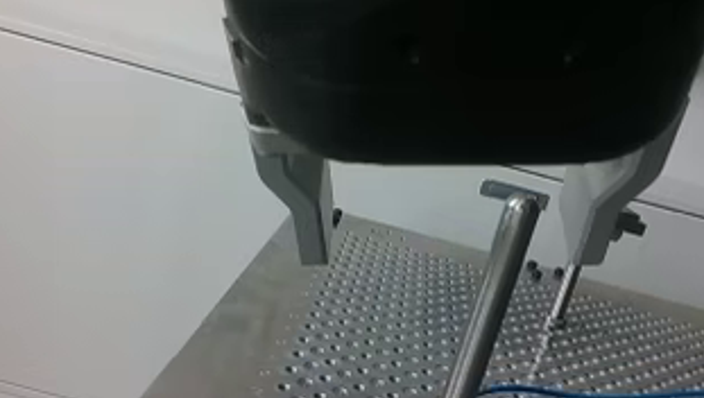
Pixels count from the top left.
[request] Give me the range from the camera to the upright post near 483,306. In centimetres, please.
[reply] 22.8 centimetres or so.
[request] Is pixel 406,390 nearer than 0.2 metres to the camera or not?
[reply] no
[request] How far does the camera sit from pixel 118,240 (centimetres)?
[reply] Somewhere near 126.6 centimetres.
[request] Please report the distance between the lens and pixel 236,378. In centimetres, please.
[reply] Pixel 236,378 sits about 37.2 centimetres away.
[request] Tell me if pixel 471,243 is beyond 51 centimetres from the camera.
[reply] yes
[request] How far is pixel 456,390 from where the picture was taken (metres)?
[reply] 0.237 metres, roughly.
